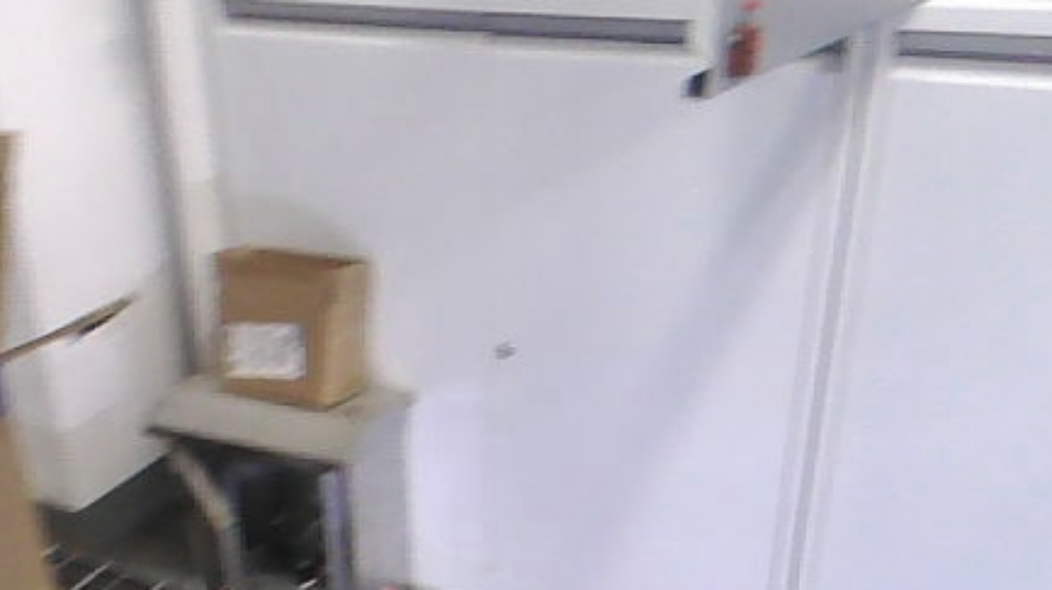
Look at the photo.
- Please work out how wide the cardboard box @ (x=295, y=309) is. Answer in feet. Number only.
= 0.6
